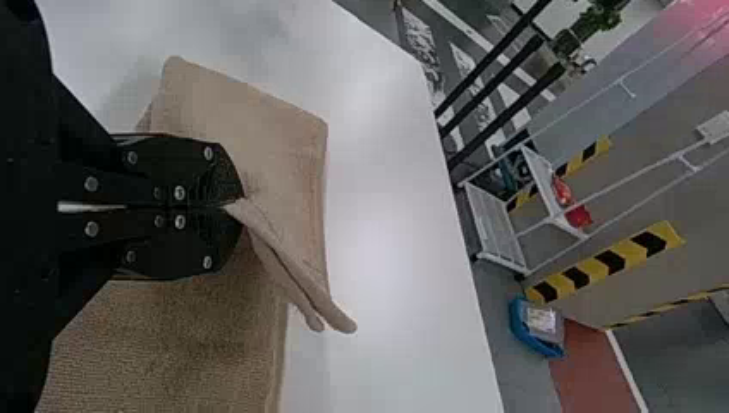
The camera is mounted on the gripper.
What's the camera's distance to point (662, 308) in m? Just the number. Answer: 2.30
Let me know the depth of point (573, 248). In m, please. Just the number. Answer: 2.06
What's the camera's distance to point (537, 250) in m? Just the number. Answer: 2.25
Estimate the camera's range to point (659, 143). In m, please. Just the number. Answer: 1.90
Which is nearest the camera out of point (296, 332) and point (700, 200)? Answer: point (296, 332)
